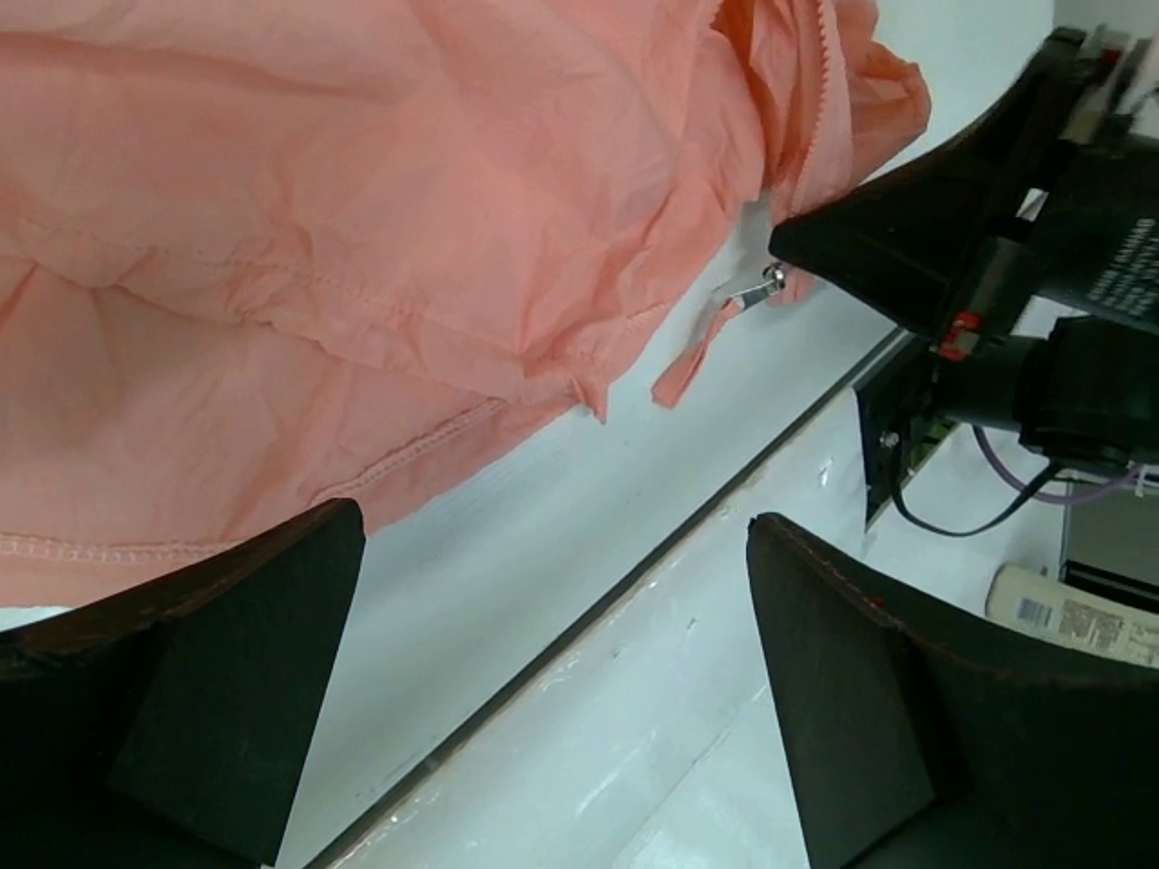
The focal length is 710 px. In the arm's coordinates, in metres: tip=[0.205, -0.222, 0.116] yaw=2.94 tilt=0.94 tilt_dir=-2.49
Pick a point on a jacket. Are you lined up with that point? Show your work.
Jacket: at (363, 218)
Where the gripper would land, going straight down: (347, 438)
Offset right in the picture ≈ 0.007 m
Offset up in the picture ≈ 0.067 m
Picture right, in the arm's axes = (cos(yaw), sin(yaw)) = (cos(2.94), sin(2.94)) = (-0.980, 0.200)
Picture up, in the arm's axes = (-sin(yaw), cos(yaw)) = (-0.200, -0.980)
Move = offset right * picture right + offset up * picture up = 0.007 * (-0.980, 0.200) + 0.067 * (-0.200, -0.980) = (-0.020, -0.064) m
New position = tip + move = (0.205, -0.222) + (-0.020, -0.064) = (0.185, -0.286) m
Length of the move = sqrt((-0.020)^2 + (-0.064)^2) = 0.067 m
Lined up (within 0.02 m)? 0.067 >= 0.02, so no
